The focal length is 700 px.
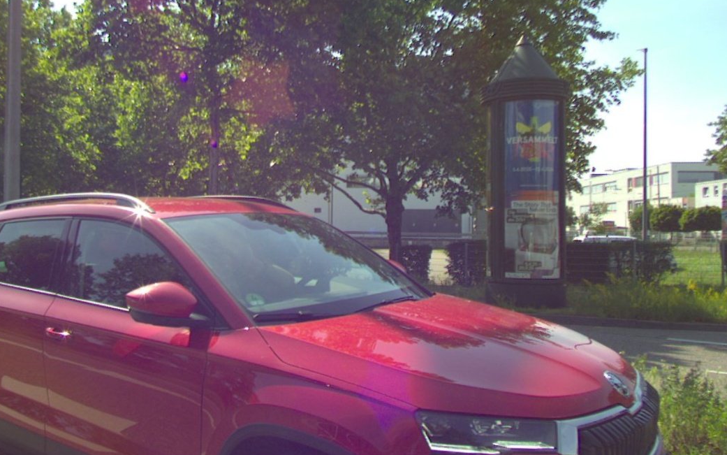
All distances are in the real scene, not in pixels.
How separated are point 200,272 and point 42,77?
960 inches

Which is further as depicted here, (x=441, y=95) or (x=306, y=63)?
(x=441, y=95)

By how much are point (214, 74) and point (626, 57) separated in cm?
1570

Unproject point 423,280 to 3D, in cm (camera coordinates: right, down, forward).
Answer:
(30, 27, 381)

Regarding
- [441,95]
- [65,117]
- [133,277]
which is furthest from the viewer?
[65,117]

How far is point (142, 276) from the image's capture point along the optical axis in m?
4.16

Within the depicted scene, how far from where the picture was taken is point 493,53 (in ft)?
67.7

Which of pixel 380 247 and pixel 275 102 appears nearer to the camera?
pixel 380 247

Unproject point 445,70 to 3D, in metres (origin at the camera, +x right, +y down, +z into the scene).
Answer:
(2.40, -4.67, 22.05)

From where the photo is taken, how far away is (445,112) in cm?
2025

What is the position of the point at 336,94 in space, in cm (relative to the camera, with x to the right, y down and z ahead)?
(-76, -340, 1849)

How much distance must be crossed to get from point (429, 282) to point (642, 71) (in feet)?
82.7

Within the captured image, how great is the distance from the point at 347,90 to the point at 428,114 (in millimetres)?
2506

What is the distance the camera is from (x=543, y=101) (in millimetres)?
14250

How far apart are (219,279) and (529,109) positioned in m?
11.3

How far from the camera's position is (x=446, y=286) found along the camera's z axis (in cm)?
380

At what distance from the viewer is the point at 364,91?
19.6 metres

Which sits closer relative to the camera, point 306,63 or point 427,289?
point 427,289

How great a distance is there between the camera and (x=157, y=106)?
20.9 metres

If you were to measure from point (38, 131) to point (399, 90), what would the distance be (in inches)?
544

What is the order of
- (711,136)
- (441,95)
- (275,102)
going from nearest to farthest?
1. (275,102)
2. (441,95)
3. (711,136)

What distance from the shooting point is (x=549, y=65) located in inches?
567

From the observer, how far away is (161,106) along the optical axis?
20.9 metres
